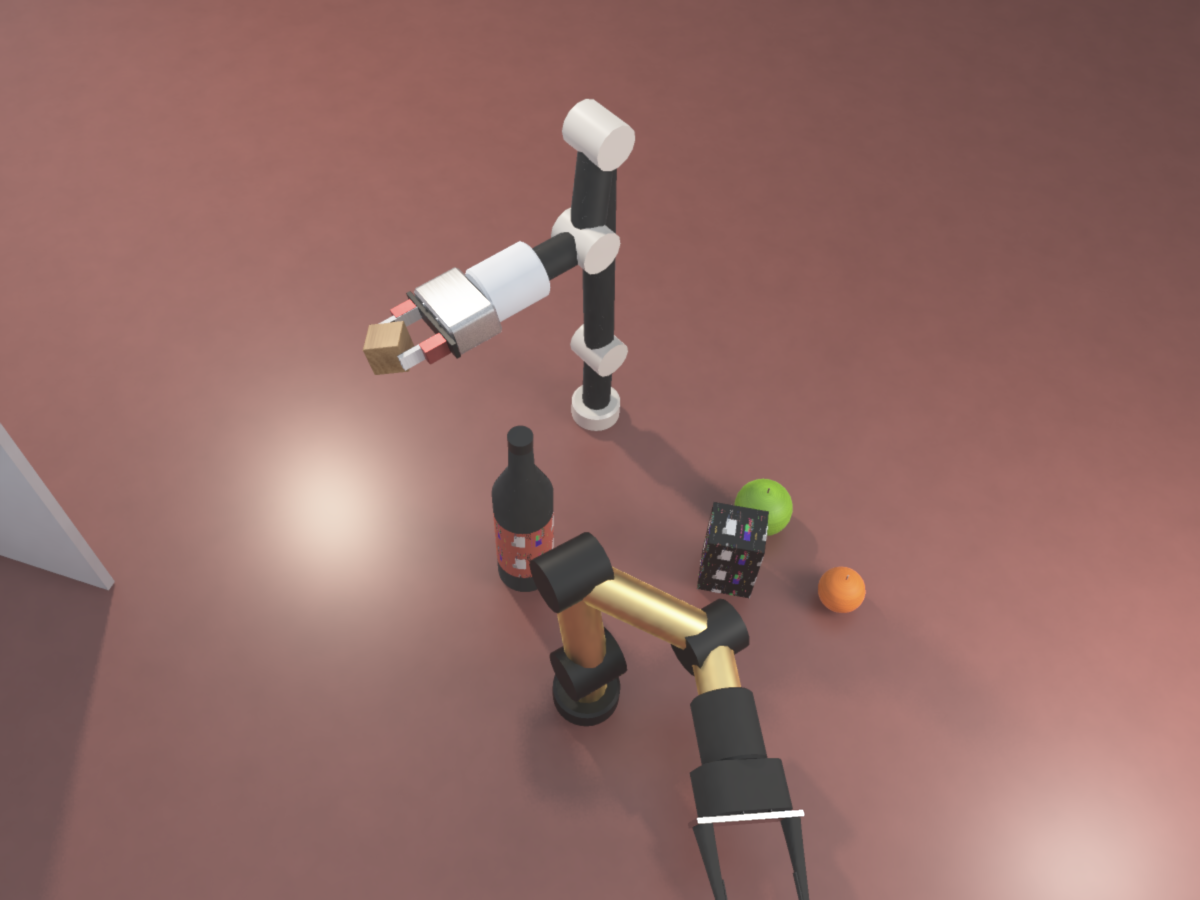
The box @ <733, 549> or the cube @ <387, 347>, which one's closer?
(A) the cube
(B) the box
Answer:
(A)
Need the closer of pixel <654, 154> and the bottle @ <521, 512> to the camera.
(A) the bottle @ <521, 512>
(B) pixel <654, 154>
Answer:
(A)
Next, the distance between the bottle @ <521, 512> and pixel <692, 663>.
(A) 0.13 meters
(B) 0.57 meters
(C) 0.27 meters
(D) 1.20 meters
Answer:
(C)
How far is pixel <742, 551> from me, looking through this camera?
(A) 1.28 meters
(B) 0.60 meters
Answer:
(A)
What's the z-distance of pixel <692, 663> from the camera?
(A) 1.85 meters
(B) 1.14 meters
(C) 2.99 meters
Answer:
(B)
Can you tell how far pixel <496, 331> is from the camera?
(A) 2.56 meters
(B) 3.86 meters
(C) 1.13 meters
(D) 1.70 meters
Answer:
(C)
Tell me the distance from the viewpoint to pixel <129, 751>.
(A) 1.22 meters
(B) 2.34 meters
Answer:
(A)
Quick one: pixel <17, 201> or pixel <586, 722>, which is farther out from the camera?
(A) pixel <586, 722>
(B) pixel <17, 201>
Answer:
(B)
